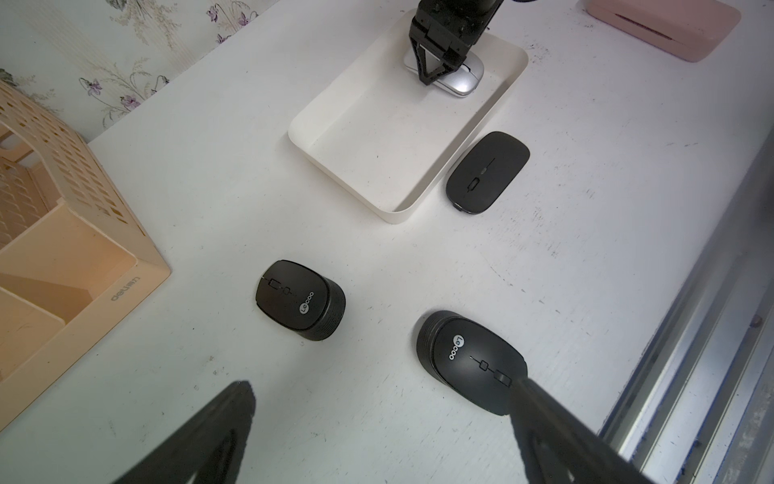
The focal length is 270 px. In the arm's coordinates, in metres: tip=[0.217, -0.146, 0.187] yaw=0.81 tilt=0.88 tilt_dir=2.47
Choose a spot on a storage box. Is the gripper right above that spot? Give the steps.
Storage box: pixel (82, 263)
Spot straight below the gripper: (402, 374)
Error right in the image ≈ -0.343 m
Error up in the image ≈ 0.102 m
Image right, in the arm's axes = (cos(yaw), sin(yaw)) = (cos(0.81), sin(0.81)) = (0.689, 0.724)
Image up, in the arm's axes = (-sin(yaw), cos(yaw)) = (-0.724, 0.689)
Move = error right × image right + error up × image up = -0.343 × (0.689, 0.724) + 0.102 × (-0.724, 0.689) = (-0.310, -0.178) m
New position = tip + move = (0.217, -0.146) + (-0.310, -0.178) = (-0.093, -0.324) m
Distance to move = √((-0.310)² + (-0.178)²) = 0.357 m
Lined up (within 0.02 m)? 0.357 ≥ 0.02, so no
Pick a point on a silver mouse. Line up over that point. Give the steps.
Silver mouse: pixel (458, 83)
Spot straight below the gripper: (402, 374)
Error right in the image ≈ 0.084 m
Error up in the image ≈ 0.328 m
Image right, in the arm's axes = (cos(yaw), sin(yaw)) = (cos(0.81), sin(0.81)) = (0.689, 0.724)
Image up, in the arm's axes = (-sin(yaw), cos(yaw)) = (-0.724, 0.689)
Move = error right × image right + error up × image up = 0.084 × (0.689, 0.724) + 0.328 × (-0.724, 0.689) = (-0.180, 0.287) m
New position = tip + move = (0.217, -0.146) + (-0.180, 0.287) = (0.037, 0.141) m
Distance to move = √((-0.180)² + 0.287²) = 0.339 m
Lined up to begin with (within 0.02 m)? 0.339 ≥ 0.02, so no
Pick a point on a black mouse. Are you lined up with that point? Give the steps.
Black mouse: pixel (463, 353)
Spot straight below the gripper: (402, 374)
Error right in the image ≈ 0.054 m
Error up in the image ≈ 0.016 m
Image right, in the arm's axes = (cos(yaw), sin(yaw)) = (cos(0.81), sin(0.81)) = (0.689, 0.724)
Image up, in the arm's axes = (-sin(yaw), cos(yaw)) = (-0.724, 0.689)
Move = error right × image right + error up × image up = 0.054 × (0.689, 0.724) + 0.016 × (-0.724, 0.689) = (0.026, 0.050) m
New position = tip + move = (0.217, -0.146) + (0.026, 0.050) = (0.243, -0.096) m
Distance to move = √(0.026² + 0.050²) = 0.056 m
Lined up (within 0.02 m)? 0.056 ≥ 0.02, so no
